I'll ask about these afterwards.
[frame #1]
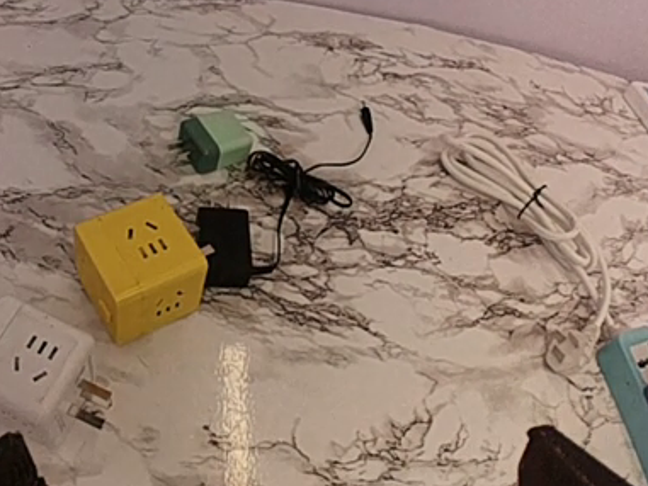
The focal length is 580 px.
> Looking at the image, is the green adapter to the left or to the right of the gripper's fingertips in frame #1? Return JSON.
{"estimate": "left"}
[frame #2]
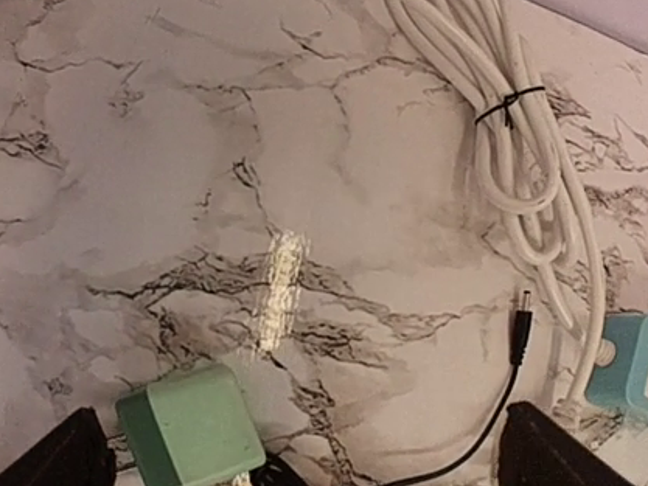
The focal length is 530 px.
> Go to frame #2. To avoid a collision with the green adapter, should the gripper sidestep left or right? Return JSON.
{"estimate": "right"}
